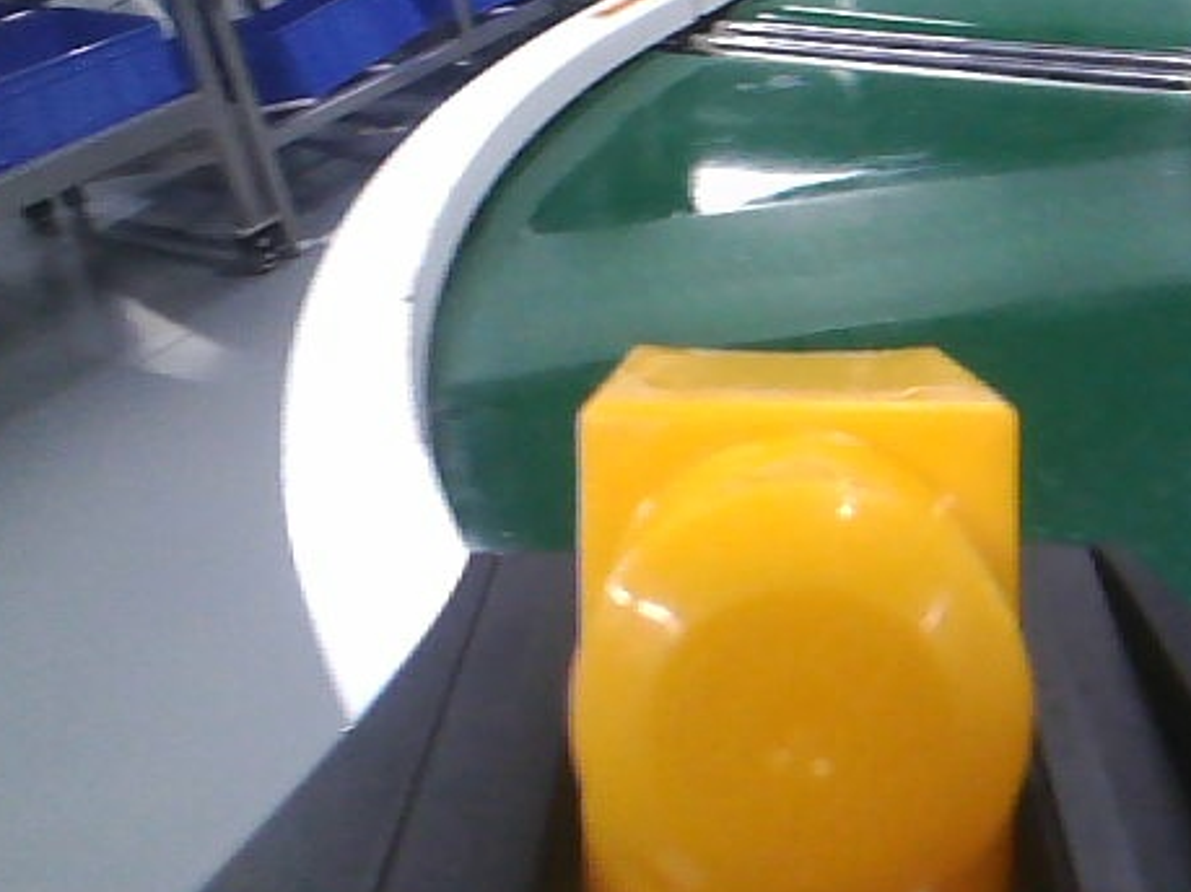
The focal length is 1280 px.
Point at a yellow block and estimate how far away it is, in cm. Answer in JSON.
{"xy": [803, 711], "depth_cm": 8.1}
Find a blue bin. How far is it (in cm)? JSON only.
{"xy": [53, 76], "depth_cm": 231.7}
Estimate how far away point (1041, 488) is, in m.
0.56
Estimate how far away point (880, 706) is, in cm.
8.2
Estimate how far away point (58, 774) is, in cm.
155.6
